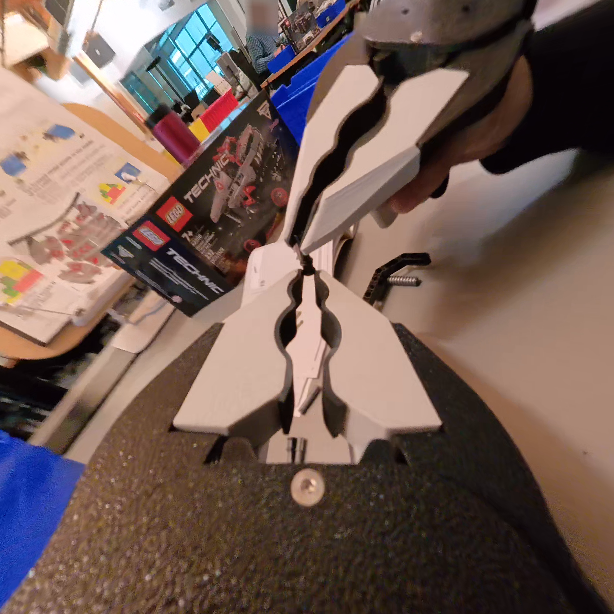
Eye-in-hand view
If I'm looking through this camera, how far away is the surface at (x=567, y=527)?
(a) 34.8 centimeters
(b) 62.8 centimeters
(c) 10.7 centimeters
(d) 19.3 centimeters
(c)
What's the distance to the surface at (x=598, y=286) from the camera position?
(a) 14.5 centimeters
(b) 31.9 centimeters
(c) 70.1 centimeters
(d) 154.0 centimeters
(a)
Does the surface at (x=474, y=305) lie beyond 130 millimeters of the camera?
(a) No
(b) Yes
(b)
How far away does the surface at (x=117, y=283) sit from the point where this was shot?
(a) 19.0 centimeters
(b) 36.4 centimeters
(b)
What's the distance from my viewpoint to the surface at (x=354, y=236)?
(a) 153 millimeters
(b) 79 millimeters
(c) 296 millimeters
(c)
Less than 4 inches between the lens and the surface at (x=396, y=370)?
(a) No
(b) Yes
(b)
